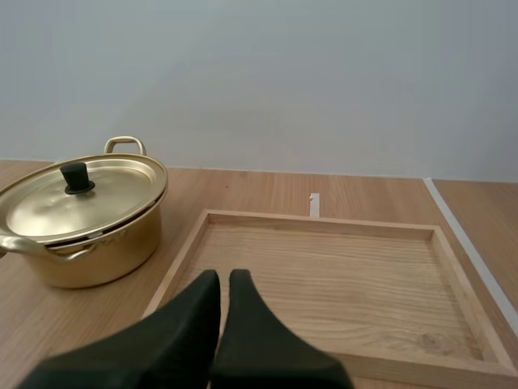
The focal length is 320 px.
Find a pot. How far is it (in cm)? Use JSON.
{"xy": [82, 214], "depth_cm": 28.2}
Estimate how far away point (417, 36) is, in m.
0.375
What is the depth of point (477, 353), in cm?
22.6
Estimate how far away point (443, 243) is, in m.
0.307
